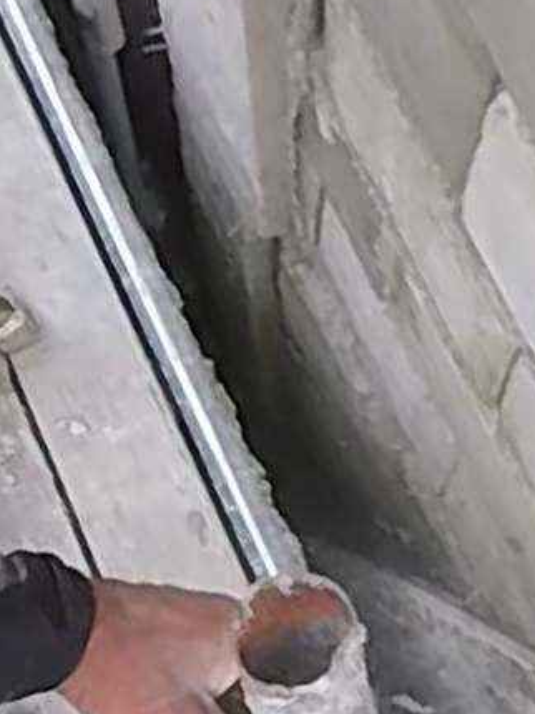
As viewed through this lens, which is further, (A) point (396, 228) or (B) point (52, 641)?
(A) point (396, 228)

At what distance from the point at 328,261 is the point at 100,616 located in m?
1.320

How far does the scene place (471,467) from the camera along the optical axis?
4.850 ft

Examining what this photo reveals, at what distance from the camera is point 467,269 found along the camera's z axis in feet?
3.674

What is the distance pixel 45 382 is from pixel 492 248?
0.621 meters

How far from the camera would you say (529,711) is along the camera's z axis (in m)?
1.203

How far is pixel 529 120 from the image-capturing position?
0.848 metres

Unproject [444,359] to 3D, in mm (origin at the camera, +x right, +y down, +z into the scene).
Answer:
(196, 4, 1373)

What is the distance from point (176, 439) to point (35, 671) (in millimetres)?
948

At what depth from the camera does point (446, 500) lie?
1.604 metres

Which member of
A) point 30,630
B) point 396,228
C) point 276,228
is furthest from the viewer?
point 276,228

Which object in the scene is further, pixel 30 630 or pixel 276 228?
pixel 276 228

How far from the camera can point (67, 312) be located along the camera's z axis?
147.3 cm

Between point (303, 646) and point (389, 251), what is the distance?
931 mm

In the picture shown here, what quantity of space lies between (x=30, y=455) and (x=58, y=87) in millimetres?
477

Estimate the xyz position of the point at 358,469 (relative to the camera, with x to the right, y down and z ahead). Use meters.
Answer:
(0.144, 0.179, 1.964)

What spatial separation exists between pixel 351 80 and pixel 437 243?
0.183 m

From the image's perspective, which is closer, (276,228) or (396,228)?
(396,228)

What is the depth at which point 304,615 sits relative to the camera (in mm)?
482

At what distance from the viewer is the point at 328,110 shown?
4.467 ft

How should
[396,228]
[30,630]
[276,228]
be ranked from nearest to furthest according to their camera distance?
[30,630]
[396,228]
[276,228]

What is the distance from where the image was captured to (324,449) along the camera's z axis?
2064 millimetres

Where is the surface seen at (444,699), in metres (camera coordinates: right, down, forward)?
(0.231, 0.448, 1.587)
